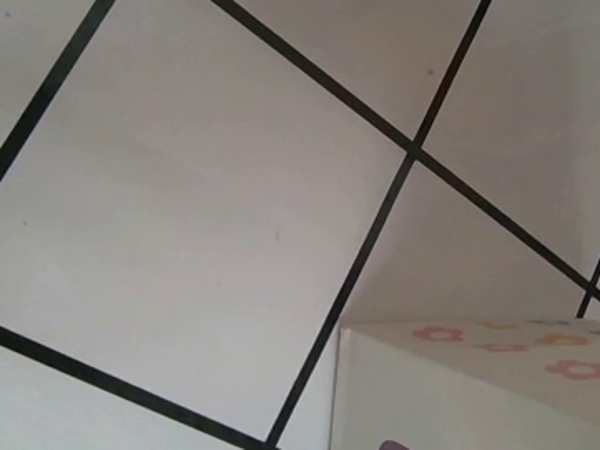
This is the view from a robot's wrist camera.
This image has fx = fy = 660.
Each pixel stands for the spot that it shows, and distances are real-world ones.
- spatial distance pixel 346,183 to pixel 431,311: 0.053 m.
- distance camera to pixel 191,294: 0.174 m.
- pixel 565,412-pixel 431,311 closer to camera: Pixel 565,412.
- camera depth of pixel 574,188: 0.243 m.
